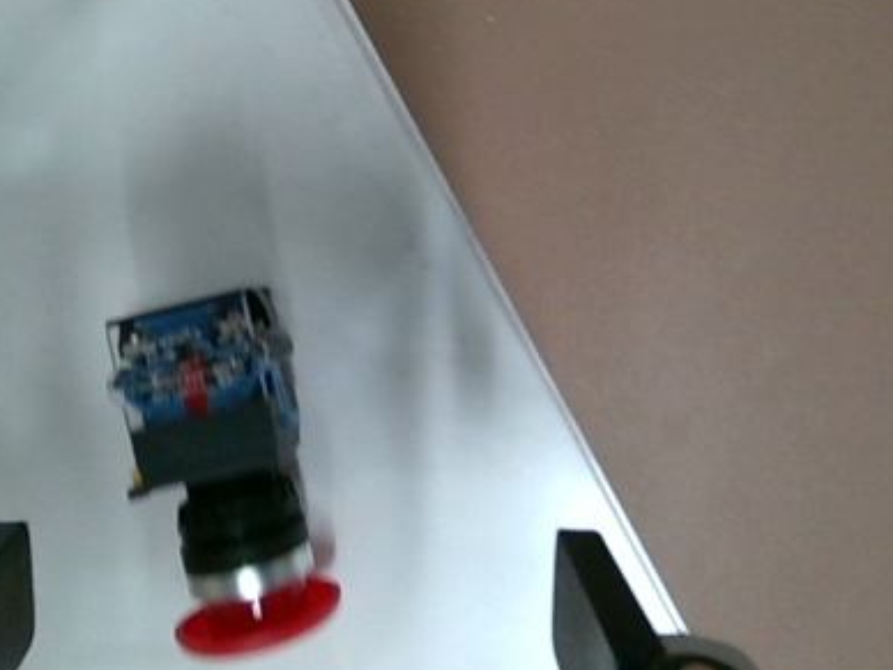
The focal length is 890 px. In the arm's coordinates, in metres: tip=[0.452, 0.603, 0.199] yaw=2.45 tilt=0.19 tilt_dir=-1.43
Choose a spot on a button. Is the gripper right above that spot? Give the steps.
Button: at (212, 443)
Spot straight below the gripper: (346, 472)
Offset right in the picture: about -0.025 m
Offset up in the picture: about 0.013 m
Picture right, in the arm's axes = (cos(yaw), sin(yaw)) = (cos(2.45), sin(2.45)) = (-0.770, 0.638)
Picture up, in the arm's axes = (-sin(yaw), cos(yaw)) = (-0.638, -0.770)
Move = offset right * picture right + offset up * picture up = -0.025 * (-0.770, 0.638) + 0.013 * (-0.638, -0.770) = (0.011, -0.026) m
New position = tip + move = (0.452, 0.603) + (0.011, -0.026) = (0.463, 0.577) m
Length of the move = sqrt(0.011^2 + (-0.026)^2) = 0.028 m
Lined up (within 0.02 m)? 0.028 >= 0.02, so no
